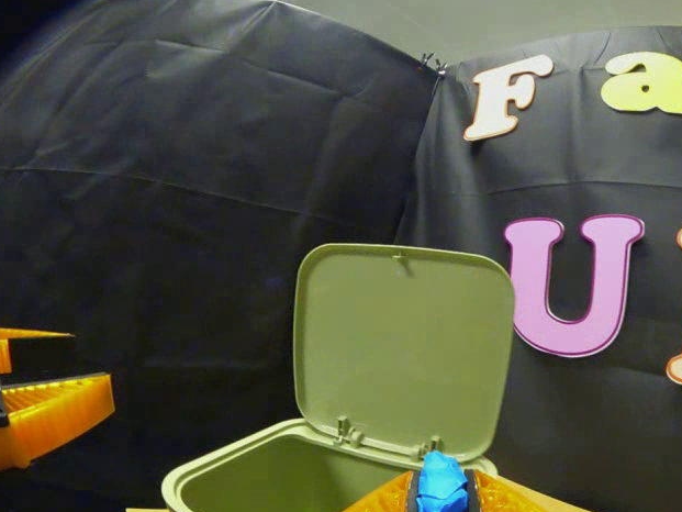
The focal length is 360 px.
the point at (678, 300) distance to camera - 14.7in
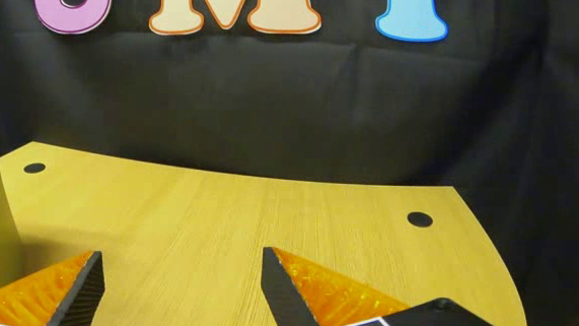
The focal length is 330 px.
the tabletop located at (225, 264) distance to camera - 17.7in
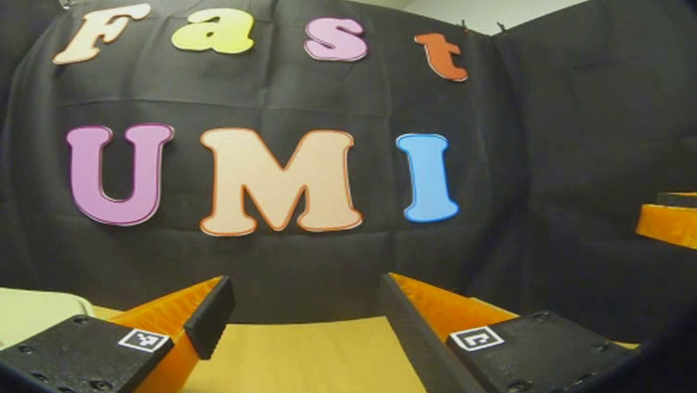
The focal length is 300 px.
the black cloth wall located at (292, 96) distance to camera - 26.2in
